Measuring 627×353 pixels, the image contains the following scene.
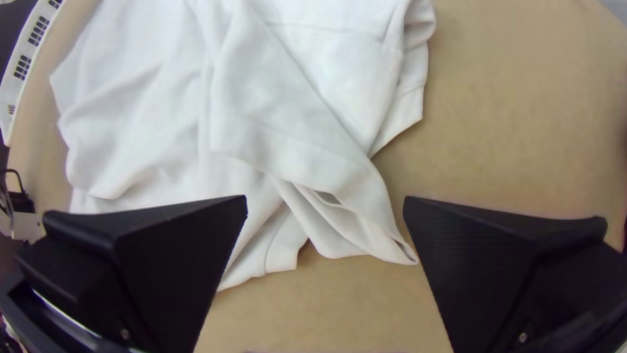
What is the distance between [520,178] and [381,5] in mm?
171

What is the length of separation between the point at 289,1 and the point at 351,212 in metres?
0.164

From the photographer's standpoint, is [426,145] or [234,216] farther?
[426,145]

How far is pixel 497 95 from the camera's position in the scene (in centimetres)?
17.7

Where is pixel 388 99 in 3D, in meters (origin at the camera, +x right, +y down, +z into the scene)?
(0.049, -0.050, 0.169)

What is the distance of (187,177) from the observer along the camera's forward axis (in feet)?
0.679

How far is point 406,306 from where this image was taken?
0.599 ft

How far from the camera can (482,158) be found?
0.178 metres

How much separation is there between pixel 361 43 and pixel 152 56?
0.701 ft

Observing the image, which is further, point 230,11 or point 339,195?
point 230,11

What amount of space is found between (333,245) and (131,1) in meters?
0.370

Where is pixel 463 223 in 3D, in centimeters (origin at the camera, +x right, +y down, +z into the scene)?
(4.2, 1.5, 6.9)

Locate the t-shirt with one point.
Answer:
(280,119)

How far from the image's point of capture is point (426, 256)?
0.305ft

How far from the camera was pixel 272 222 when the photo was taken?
0.192 metres

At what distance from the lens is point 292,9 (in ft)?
0.582

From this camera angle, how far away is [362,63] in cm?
15.5
